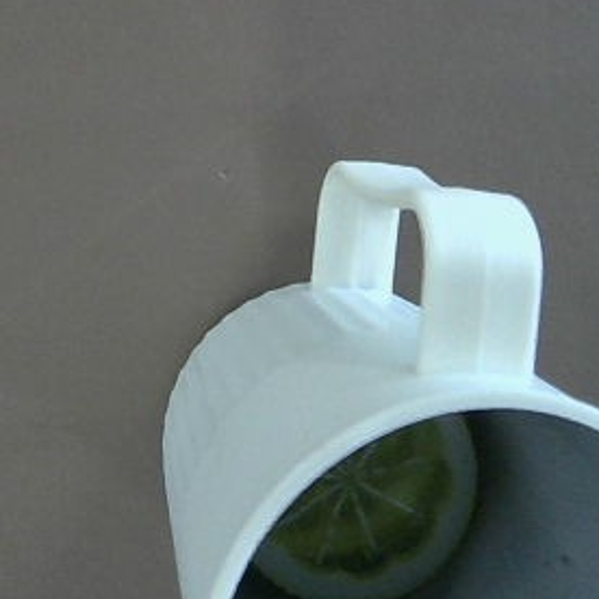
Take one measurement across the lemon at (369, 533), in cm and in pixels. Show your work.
True size ≈ 5.1 cm
Edges: (293, 594), (473, 450)
Size in pixels = sqrt((473 - 293)^2 + (594 - 450)^2) = 231 px
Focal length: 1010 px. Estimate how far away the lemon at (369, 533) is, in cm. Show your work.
Depth = focal length * true size / size in pixels = 1010 * 5.1 / 231 = 22.3 cm
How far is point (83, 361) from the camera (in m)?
0.233
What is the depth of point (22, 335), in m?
0.231
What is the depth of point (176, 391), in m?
0.230
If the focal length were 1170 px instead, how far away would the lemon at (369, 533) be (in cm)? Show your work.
Depth = focal length * true size / size in pixels = 1170 * 5.1 / 231 = 25.8 cm
